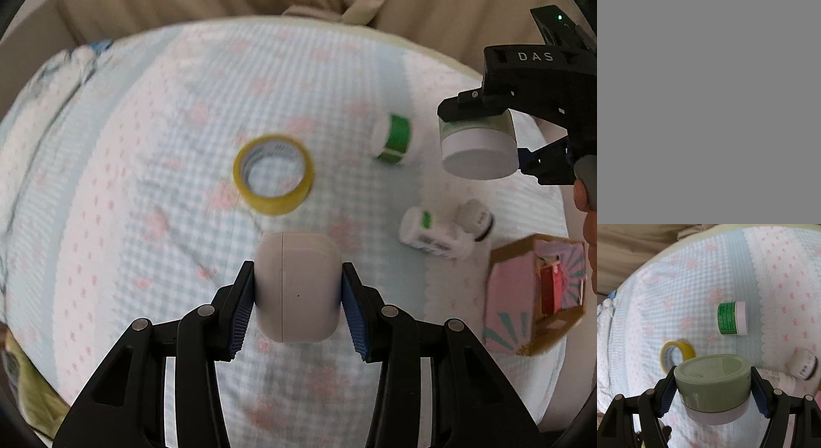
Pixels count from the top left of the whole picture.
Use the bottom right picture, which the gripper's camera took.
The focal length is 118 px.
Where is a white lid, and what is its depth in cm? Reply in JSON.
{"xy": [742, 318], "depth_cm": 19.8}
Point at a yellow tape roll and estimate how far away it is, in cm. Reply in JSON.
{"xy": [677, 356], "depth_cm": 31.9}
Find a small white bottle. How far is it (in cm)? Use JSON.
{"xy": [803, 367], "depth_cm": 15.5}
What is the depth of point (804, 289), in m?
0.19
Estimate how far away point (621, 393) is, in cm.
47.6
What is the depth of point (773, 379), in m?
0.18
